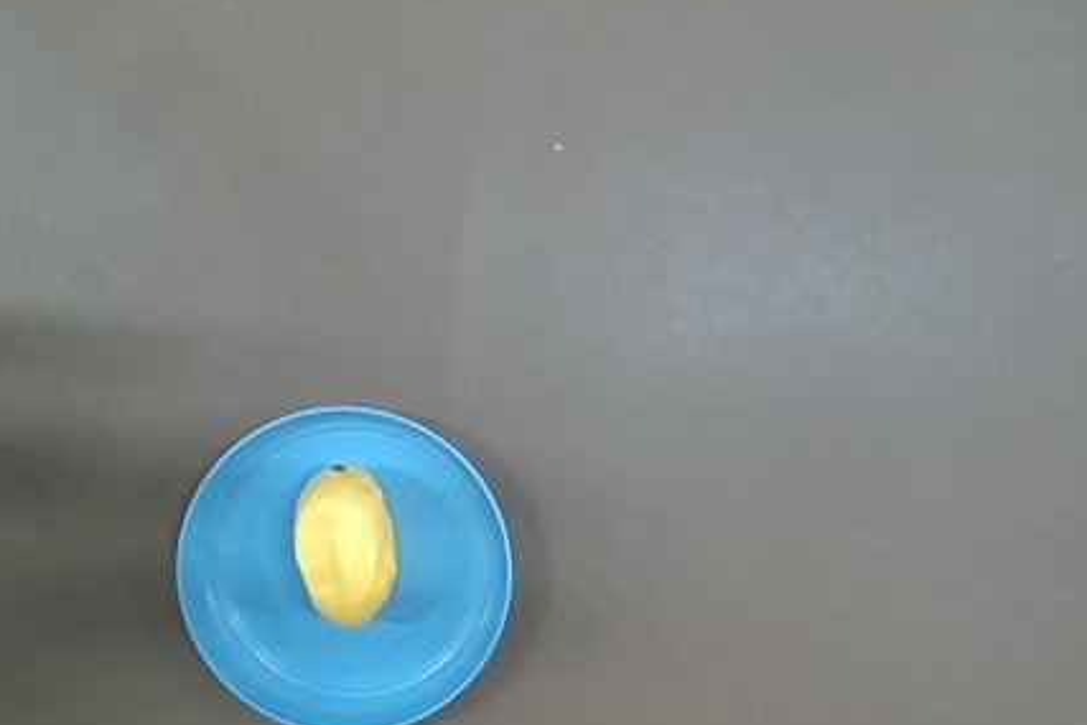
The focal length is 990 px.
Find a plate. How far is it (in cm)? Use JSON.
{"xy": [459, 573], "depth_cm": 59.7}
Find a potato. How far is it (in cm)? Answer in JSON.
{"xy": [344, 545], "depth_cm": 53.9}
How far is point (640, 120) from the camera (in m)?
0.591
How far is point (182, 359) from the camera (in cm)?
59.2
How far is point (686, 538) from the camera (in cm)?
60.8
